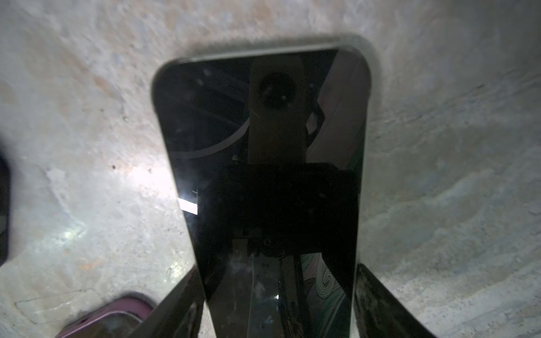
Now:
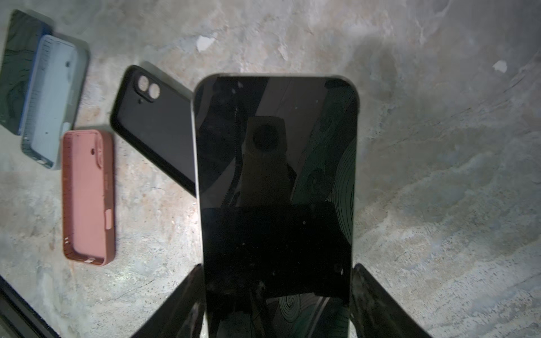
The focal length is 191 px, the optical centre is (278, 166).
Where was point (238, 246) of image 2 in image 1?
moved
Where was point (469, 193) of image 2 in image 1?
[440, 232]
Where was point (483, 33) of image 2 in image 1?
out of view
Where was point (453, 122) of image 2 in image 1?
[445, 115]
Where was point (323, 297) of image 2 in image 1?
moved
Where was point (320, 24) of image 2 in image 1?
out of view
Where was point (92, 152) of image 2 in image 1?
out of view
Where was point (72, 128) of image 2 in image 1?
out of view
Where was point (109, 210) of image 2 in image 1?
out of view
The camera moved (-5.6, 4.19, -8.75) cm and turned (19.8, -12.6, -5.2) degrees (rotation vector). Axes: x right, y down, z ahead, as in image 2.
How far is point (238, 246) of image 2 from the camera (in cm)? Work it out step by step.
In image 1: it moved, so can't triangulate
Depth ≈ 8.7 cm
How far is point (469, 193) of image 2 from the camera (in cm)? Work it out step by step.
In image 1: (440, 232)
Lens distortion: small
Without the rotation = (440, 232) rotated by (-19.8, 12.6, 5.2) degrees = (584, 389)
Shift in y = 389 − 193 = 196 px
Pixels from centre = 389 − 166 = 223 px
Depth = (focal length × move down − pixels from centre × move ahead) ÷ shift = (191 × 4.19 − 223 × (-8.75)) ÷ 196 = (800.29 − (-1951.25)) ÷ 196 = 2751.54 ÷ 196 = 14.0 cm
